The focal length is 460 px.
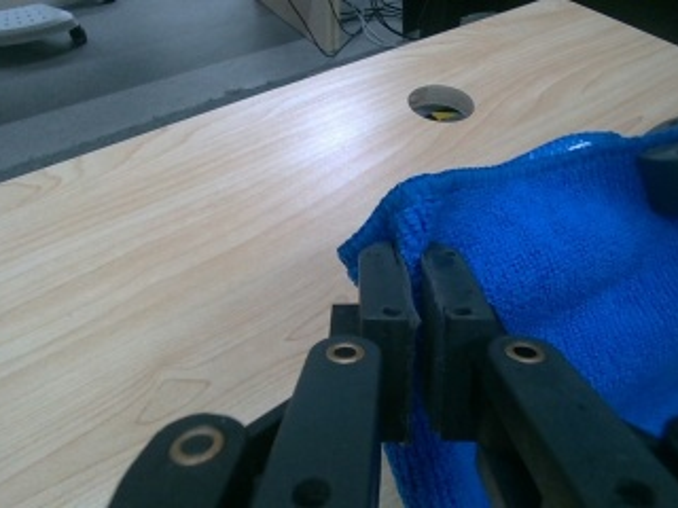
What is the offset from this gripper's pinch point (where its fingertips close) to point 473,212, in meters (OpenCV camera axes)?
(0.019, -0.017, 0.003)

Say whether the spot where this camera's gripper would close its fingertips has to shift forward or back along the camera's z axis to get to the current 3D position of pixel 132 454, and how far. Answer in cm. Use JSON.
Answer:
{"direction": "forward", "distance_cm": 6.9}

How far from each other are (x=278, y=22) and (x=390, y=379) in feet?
6.068

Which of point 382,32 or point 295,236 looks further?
point 382,32

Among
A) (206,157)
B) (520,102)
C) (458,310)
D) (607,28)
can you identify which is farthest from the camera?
(607,28)

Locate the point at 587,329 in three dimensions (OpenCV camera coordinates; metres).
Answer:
(0.066, 0.020, 0.119)

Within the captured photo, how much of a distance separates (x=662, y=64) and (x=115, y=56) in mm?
1579

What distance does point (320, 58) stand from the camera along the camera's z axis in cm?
152.3

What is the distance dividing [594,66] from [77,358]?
426 millimetres

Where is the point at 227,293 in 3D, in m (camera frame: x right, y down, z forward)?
(-0.055, 0.019, 0.229)

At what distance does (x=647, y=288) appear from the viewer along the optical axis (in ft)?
0.398

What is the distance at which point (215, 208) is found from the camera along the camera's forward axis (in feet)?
0.874

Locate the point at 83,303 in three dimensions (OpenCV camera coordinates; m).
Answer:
(-0.123, 0.024, 0.225)

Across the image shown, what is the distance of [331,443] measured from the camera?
0.054 metres

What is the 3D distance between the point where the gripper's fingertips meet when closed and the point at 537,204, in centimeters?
4.6

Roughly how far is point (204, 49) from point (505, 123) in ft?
4.819

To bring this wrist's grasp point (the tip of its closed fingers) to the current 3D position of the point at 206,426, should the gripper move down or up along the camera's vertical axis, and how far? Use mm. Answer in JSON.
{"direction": "down", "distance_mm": 17}

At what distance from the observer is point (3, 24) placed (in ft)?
4.616

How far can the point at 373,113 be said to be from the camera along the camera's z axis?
12.94 inches

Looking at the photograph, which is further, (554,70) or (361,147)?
(554,70)

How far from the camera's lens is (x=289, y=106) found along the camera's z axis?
13.09 inches

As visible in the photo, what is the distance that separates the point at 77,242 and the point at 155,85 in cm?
132.1

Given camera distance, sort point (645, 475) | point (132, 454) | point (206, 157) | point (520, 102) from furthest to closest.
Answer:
point (520, 102)
point (206, 157)
point (132, 454)
point (645, 475)

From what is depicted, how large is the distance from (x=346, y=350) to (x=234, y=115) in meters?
0.287

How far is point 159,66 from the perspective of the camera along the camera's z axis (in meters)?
1.464

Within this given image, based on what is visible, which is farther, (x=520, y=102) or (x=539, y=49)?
(x=539, y=49)

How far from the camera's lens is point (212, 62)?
58.68 inches
